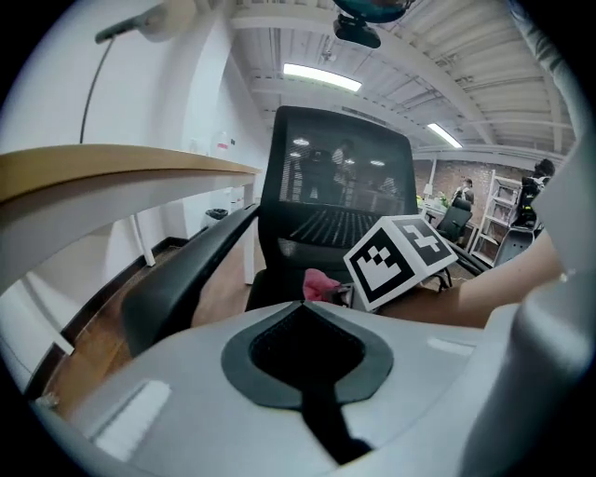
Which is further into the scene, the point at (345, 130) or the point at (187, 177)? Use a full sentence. As for the point at (345, 130) and the point at (187, 177), the farther away is the point at (345, 130).
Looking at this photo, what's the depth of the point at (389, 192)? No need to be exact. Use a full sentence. The range from the camera to the point at (389, 192) is 38 cm.
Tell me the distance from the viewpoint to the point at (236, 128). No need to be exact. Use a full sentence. From the lens, the point at (236, 128) is about 224 cm away.
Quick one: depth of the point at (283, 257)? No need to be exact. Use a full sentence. Relative to the camera, the point at (283, 257) sits at a depth of 41 cm.
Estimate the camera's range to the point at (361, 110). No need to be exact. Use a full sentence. Looking through the camera, the point at (361, 110) is about 256 cm away.
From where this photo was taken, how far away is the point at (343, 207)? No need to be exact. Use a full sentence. In this image, the depth of the point at (343, 207) is roughly 38 cm.
